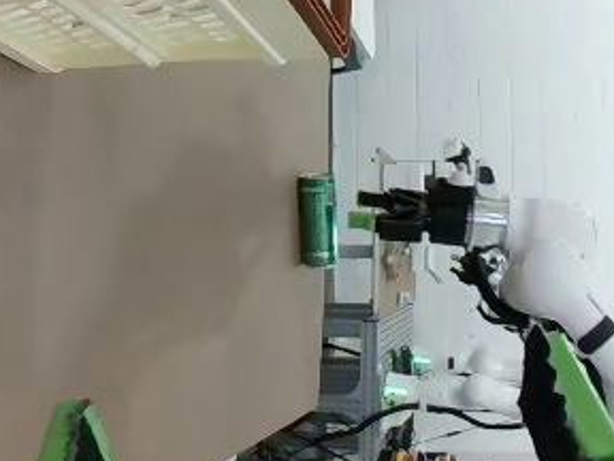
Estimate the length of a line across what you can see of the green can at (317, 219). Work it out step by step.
True span ~ 13.6 cm
Edges: (316, 175), (320, 267)
Span in pixels = sqrt((320 - 316)**2 + (267 - 175)**2) = 92 px
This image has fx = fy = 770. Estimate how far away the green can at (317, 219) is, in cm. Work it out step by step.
Depth = focal length * true span / span in pixels = 770 * 13.6 / 92 = 113.8 cm
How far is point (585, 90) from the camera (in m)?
4.123
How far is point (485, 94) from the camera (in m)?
4.364
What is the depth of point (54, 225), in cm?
50.7
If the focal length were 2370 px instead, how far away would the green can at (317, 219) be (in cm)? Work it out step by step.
Depth = focal length * true span / span in pixels = 2370 * 13.6 / 92 = 350.3 cm
